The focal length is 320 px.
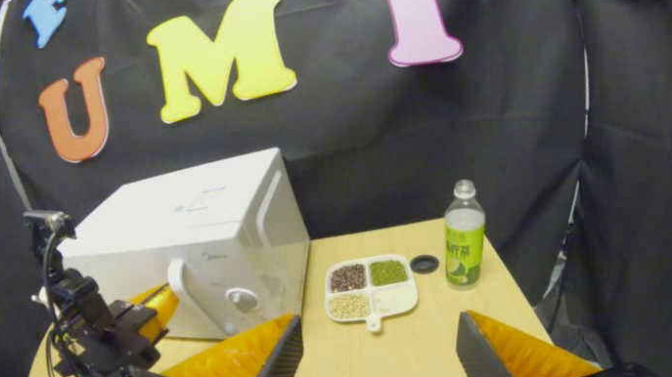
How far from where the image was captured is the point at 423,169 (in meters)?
0.719

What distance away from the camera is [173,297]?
33.9 centimetres

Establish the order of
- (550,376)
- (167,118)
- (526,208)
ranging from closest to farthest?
(550,376) → (167,118) → (526,208)

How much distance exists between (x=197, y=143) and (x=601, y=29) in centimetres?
102.5

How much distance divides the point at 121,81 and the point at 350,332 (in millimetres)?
801

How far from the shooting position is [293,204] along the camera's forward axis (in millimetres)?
642

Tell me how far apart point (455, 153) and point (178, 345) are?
0.771 meters

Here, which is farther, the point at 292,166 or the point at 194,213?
the point at 292,166

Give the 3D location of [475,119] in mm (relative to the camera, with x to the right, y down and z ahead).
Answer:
(322, -187, 660)

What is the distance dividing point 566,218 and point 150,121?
1231mm

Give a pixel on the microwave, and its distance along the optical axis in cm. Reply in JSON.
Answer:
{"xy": [200, 240], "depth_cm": 35.1}

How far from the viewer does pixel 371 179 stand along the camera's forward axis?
0.730 meters

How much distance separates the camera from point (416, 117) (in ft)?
2.178

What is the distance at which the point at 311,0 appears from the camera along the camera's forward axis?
56.3 cm

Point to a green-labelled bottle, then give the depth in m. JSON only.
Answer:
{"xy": [464, 236], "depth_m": 0.416}

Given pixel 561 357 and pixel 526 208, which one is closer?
pixel 561 357

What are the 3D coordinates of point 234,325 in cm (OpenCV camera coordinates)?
(-16.6, 24.1, 42.8)

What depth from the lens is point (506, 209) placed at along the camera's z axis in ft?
2.505

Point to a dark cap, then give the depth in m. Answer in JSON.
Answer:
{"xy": [425, 263], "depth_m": 0.559}

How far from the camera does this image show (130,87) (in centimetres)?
60.0
